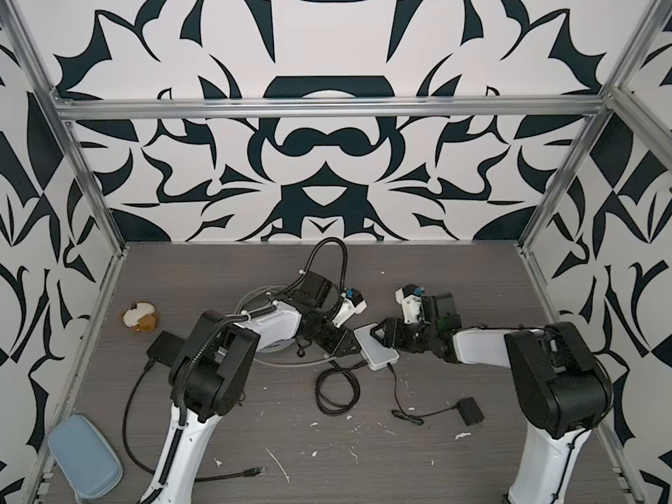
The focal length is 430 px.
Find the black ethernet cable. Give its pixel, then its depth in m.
(258, 471), 0.834 m
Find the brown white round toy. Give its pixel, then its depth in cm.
(142, 317), 104.0 cm
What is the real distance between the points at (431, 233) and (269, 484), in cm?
82.4
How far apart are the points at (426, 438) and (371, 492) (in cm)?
16.2
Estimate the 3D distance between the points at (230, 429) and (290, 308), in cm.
31.2
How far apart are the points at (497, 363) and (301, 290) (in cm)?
38.9
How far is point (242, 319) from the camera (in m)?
0.644
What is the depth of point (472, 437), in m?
0.887
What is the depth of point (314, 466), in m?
0.860
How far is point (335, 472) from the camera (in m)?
0.848
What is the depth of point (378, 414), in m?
0.917
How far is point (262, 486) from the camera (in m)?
0.833
